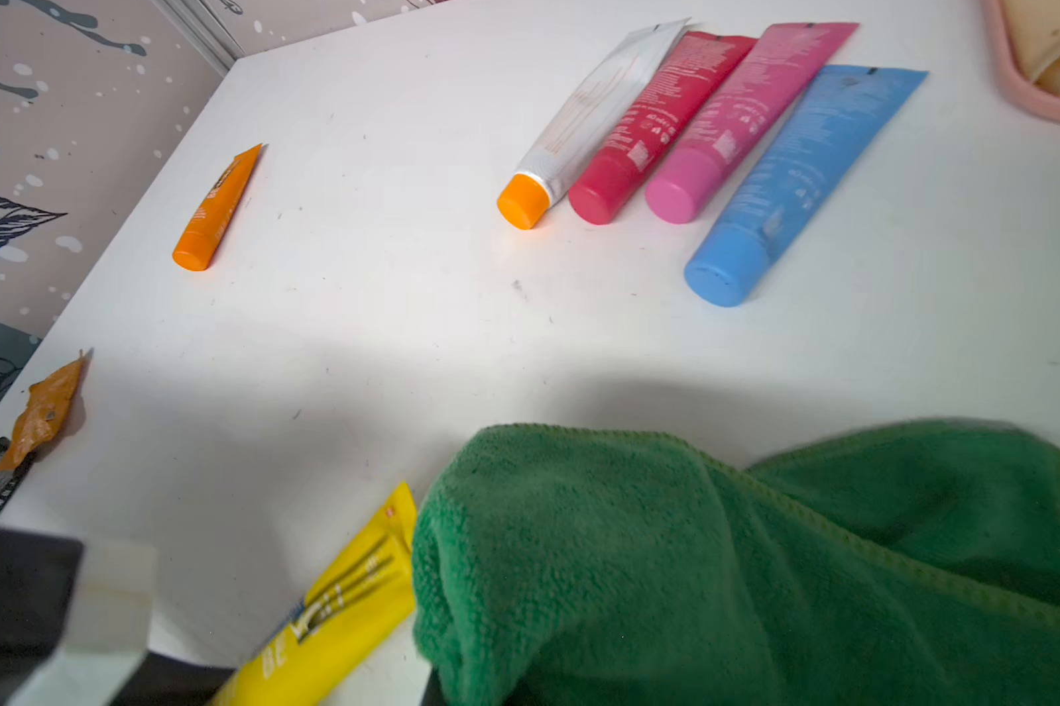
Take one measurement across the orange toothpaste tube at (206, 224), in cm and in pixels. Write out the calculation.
Real size: about 12.9 cm
Edges: (185, 268), (242, 153)
Size in the image = sqrt((242 - 185)^2 + (268 - 153)^2) = 128 px
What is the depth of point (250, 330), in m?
0.338
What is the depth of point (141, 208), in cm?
53.9
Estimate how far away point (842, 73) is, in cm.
22.8
